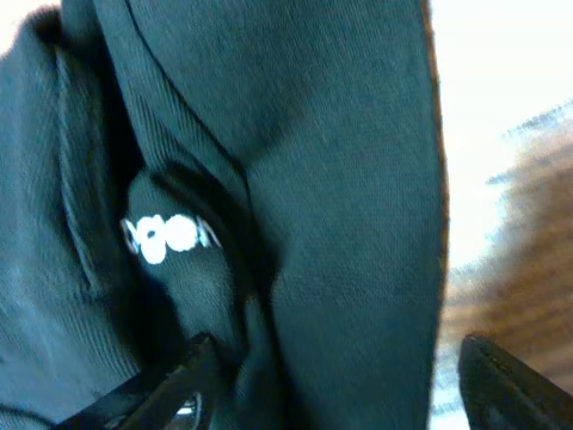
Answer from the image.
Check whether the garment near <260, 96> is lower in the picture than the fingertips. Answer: No.
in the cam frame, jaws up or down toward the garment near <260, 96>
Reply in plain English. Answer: To point straight at the garment near <260, 96>, the robot's hand shifts in its camera picture up.
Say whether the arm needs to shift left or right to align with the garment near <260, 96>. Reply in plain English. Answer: To reach the garment near <260, 96>, the hand has to go left.
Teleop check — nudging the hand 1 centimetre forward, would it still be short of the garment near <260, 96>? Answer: Yes
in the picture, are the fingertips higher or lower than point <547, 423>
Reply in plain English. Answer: In the picture, the fingertips appear higher than point <547, 423>.
